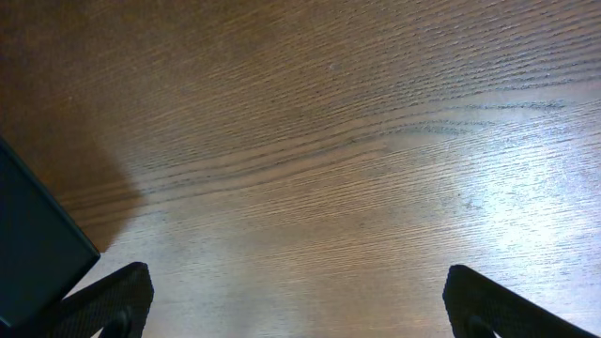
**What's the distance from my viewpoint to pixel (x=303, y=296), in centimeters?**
27.7 cm

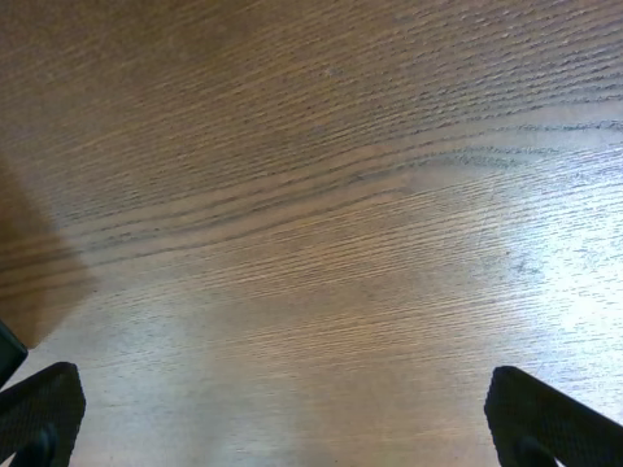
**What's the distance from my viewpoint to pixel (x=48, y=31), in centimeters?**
17.1 cm

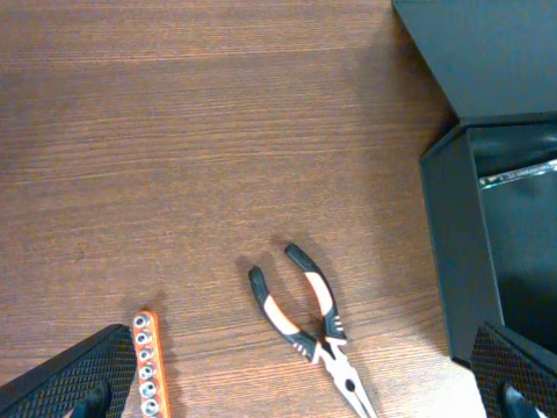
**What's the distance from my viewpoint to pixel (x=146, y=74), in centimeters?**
35.6 cm

